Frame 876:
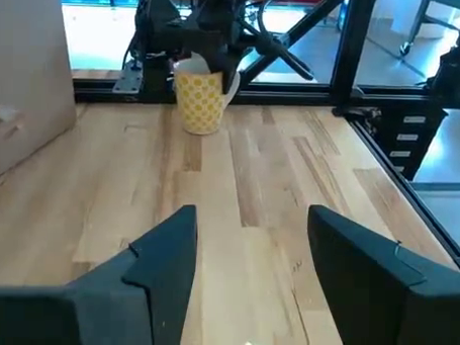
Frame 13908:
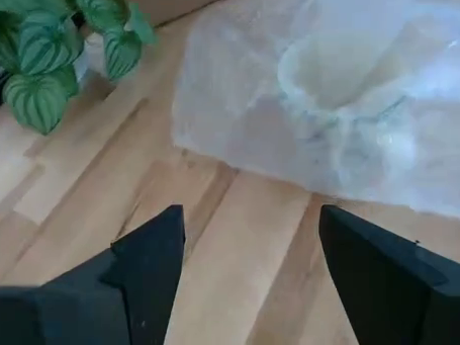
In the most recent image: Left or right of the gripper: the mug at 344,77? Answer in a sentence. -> I'd say right.
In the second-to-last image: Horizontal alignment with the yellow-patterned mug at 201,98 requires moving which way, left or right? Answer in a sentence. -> Pretty sure it's left.
